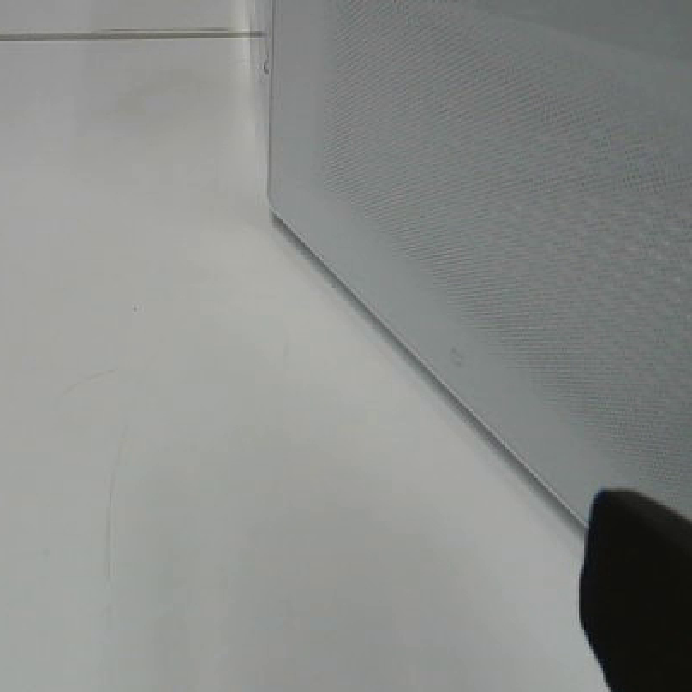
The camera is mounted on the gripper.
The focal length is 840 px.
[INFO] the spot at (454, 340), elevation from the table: 4 centimeters.
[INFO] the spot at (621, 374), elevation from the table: 10 centimeters.
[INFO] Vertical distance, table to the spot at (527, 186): 14 centimeters.
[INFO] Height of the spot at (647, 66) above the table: 21 centimeters.
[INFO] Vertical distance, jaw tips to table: 25 centimeters.
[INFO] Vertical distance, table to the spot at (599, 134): 18 centimeters.
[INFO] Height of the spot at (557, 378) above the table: 7 centimeters.
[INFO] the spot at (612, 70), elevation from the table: 20 centimeters.
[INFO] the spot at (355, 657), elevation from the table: 0 centimeters.
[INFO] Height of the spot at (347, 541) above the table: 0 centimeters.
